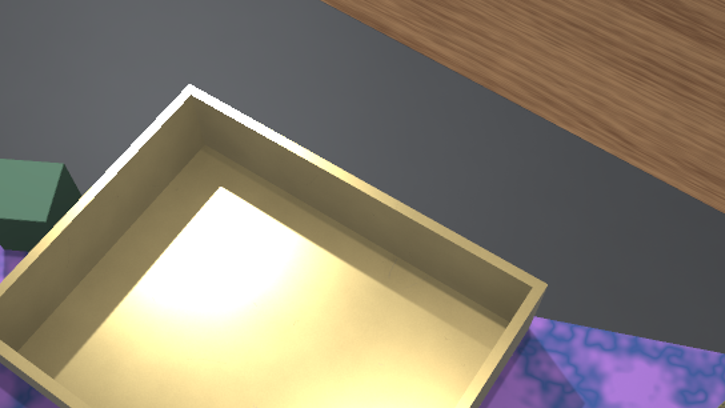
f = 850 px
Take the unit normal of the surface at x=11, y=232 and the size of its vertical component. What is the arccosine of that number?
90°

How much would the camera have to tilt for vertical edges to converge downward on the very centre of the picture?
31°

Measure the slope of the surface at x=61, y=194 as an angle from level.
89°

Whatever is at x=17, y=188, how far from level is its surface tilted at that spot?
0°

